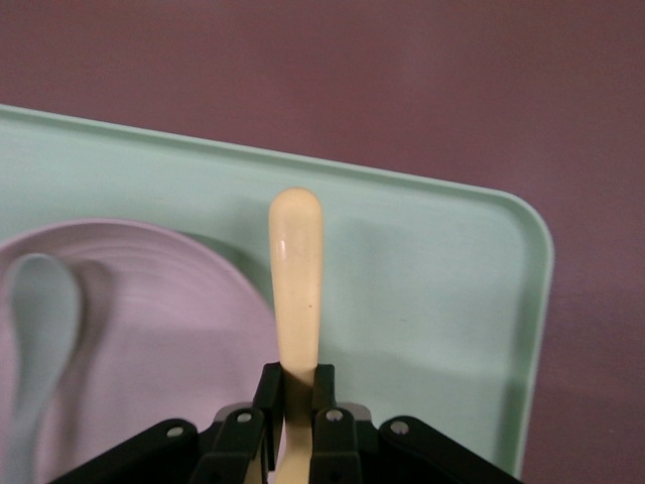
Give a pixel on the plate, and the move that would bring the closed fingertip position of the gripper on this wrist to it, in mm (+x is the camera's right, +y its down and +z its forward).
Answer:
[181,323], offset (-67, -16, 49)

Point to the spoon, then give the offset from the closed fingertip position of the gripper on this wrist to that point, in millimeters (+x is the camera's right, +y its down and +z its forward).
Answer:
(40,303), offset (-134, -29, 33)

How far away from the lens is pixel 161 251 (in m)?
0.212

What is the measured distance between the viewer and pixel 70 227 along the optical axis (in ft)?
0.630

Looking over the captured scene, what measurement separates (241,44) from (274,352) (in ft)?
0.572

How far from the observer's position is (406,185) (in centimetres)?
21.5

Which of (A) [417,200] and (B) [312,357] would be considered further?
(A) [417,200]

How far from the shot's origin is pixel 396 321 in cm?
21.3

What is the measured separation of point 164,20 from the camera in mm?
223

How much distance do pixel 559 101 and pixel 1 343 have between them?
13.18 inches

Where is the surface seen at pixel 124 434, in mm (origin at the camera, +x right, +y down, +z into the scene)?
(-109, 103, 210)

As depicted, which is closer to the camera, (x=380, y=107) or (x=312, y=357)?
(x=312, y=357)

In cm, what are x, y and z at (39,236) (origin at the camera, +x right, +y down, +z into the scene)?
(-14.1, -0.4, 19.1)

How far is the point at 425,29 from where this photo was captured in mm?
223

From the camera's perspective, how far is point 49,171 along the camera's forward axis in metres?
0.217

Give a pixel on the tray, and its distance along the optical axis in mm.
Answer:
[423,292], 214 mm

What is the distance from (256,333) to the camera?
212 mm

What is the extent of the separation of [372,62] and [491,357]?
17.8 cm

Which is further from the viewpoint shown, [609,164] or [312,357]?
[609,164]

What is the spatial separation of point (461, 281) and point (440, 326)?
0.027m
